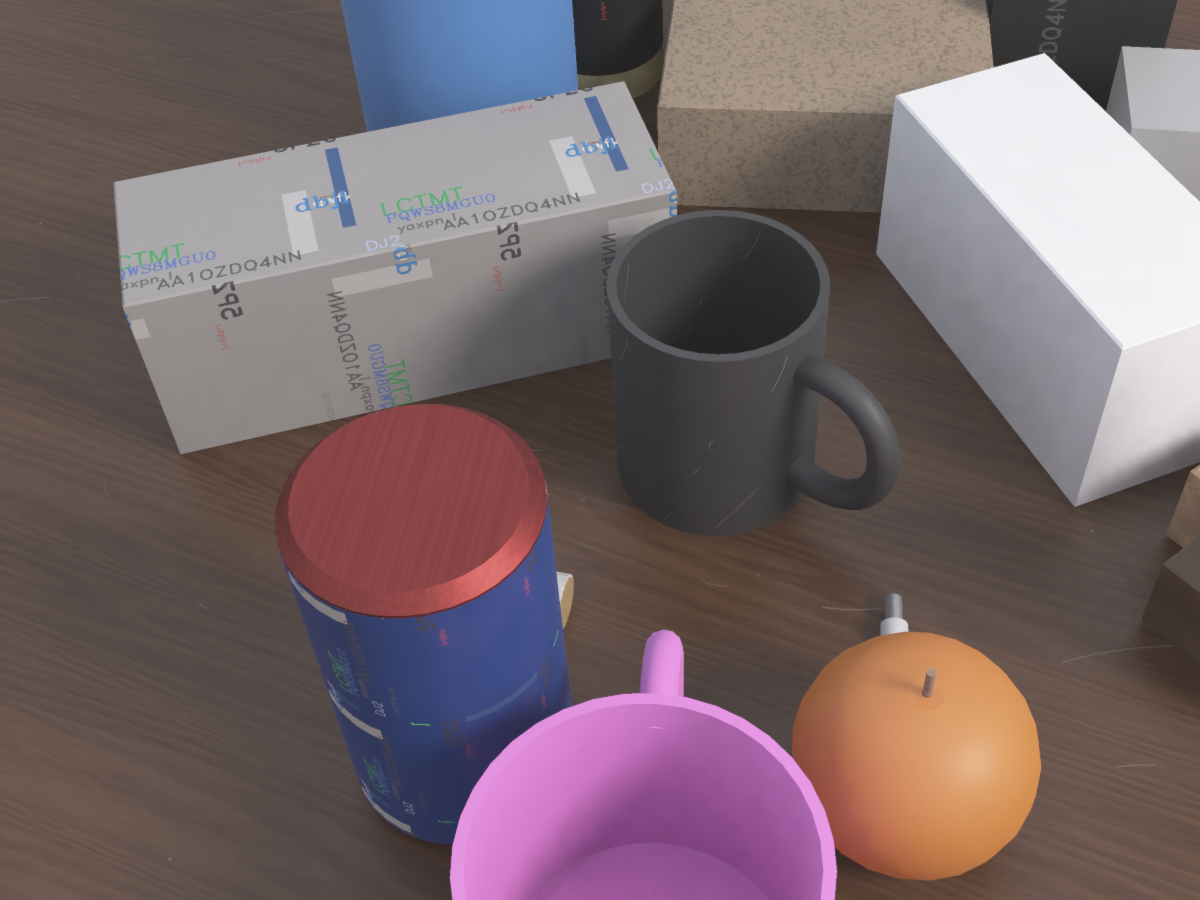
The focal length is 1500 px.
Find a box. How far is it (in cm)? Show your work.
Pixel: (1052, 269)
Edges: (954, 351), (1174, 179)
Span in pixels = sqrt((1174 - 954)^2 + (351 - 179)^2) = 279 px
True span: about 9.5 cm
Depth = focal length * true span / span in pixels = 1500 * 9.5 / 279 = 51.1 cm
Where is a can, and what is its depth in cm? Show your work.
Pixel: (426, 600)
Edges: (317, 661), (556, 579)
Span in pixels = sqrt((556 - 317)^2 + (661 - 579)^2) = 253 px
True span: about 6.3 cm
Depth = focal length * true span / span in pixels = 1500 * 6.3 / 253 = 37.4 cm
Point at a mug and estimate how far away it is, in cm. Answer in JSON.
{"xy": [644, 805], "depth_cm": 40.7}
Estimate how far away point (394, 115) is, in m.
0.575
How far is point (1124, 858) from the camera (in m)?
0.418
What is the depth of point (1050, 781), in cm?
43.5
